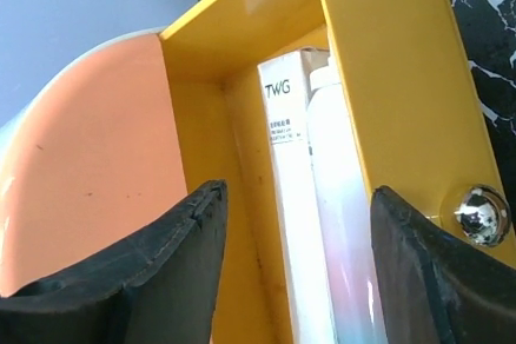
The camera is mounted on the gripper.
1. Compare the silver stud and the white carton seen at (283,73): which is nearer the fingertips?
The silver stud
